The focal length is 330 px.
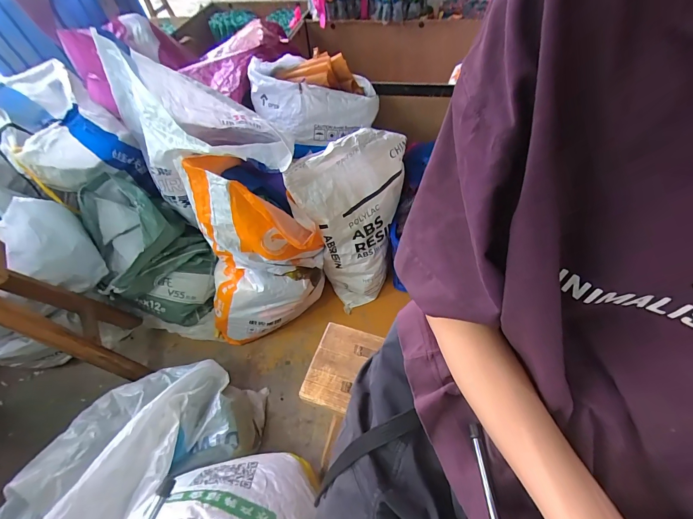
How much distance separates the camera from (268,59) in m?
1.07

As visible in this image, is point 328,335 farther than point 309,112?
No

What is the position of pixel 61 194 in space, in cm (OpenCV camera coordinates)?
(-100.8, -23.2, 115.6)

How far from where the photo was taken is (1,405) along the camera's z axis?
116.0 centimetres

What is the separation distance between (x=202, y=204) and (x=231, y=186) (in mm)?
150

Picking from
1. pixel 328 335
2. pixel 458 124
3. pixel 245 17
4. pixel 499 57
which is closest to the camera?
pixel 499 57

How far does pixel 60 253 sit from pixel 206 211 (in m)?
0.52

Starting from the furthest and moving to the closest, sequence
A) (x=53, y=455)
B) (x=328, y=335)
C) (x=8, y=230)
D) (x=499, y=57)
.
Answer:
1. (x=8, y=230)
2. (x=53, y=455)
3. (x=328, y=335)
4. (x=499, y=57)

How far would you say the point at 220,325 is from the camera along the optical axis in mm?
1129

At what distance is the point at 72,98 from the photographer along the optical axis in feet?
3.11

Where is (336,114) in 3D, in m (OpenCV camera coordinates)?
(-0.033, -0.470, 1.059)

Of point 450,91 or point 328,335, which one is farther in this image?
point 450,91

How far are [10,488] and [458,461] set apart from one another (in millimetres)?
933

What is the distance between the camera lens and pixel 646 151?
0.18 metres

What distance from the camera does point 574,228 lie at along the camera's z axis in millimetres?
221

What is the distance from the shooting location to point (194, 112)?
3.192 feet

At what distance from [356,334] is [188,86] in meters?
0.80

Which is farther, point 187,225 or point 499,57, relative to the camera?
point 187,225

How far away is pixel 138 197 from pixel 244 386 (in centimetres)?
70.6

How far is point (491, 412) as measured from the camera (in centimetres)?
27.6

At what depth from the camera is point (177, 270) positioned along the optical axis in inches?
45.37

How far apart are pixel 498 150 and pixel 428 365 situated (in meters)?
0.25

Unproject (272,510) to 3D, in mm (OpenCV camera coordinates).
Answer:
(-141, 480, 626)
